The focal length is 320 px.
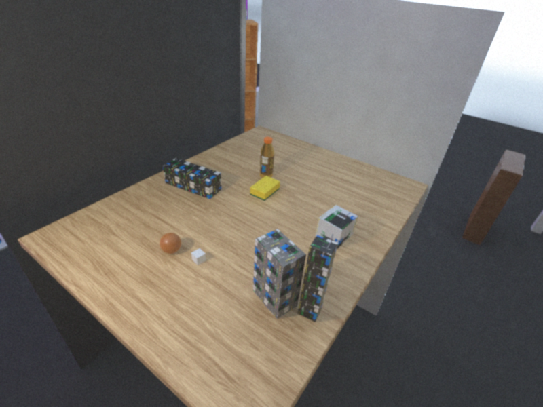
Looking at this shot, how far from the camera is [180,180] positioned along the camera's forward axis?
1107mm

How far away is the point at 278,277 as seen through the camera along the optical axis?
2.167 feet

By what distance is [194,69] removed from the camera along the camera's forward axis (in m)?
1.29

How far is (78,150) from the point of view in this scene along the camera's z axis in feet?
3.41

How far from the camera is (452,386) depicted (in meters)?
1.47

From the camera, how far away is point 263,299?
76.1 cm

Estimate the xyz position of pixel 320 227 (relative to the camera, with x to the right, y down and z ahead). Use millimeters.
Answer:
(142, 71, 941)

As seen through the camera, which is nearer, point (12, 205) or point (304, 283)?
point (304, 283)

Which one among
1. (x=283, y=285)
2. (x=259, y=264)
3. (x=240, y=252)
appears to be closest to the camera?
(x=283, y=285)

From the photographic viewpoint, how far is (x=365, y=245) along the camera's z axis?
3.124ft

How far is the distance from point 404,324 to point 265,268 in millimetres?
1351

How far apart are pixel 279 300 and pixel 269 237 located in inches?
5.41

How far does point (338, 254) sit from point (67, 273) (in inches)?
28.02

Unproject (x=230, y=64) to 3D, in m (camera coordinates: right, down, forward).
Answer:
(-0.185, -0.629, 1.445)

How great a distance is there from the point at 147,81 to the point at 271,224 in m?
0.69

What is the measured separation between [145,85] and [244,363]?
979mm

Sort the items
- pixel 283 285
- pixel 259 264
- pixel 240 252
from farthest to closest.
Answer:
pixel 240 252
pixel 259 264
pixel 283 285

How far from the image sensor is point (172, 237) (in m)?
0.85

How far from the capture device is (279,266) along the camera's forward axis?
643 millimetres

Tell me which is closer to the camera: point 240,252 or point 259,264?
point 259,264

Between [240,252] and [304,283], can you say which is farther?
[240,252]

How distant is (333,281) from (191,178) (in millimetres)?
570

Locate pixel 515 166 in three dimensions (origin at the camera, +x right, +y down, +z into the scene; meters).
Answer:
(1.531, -0.232, 2.012)
